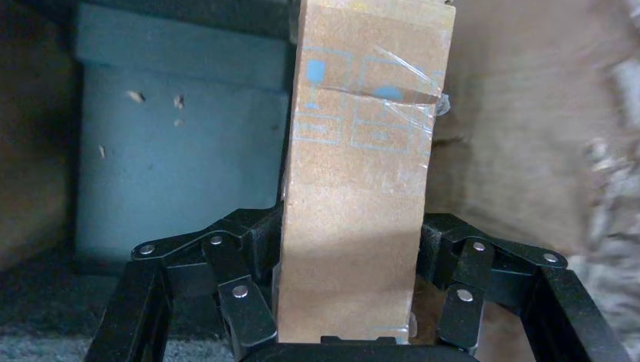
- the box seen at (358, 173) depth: 12.1 centimetres
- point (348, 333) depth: 12.8 centimetres
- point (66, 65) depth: 27.3 centimetres
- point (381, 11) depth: 11.4 centimetres
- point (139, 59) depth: 28.3 centimetres
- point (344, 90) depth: 11.6 centimetres
